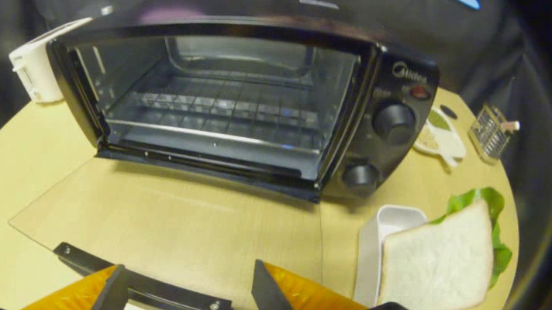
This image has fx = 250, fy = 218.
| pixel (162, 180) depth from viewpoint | 270 mm |
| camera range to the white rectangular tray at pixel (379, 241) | 209 mm |
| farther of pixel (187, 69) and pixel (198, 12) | pixel (187, 69) |
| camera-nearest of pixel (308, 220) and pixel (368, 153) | pixel (368, 153) |
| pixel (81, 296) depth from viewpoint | 72 mm |
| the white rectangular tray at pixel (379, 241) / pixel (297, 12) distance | 240 mm |
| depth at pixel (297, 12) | 196 mm |
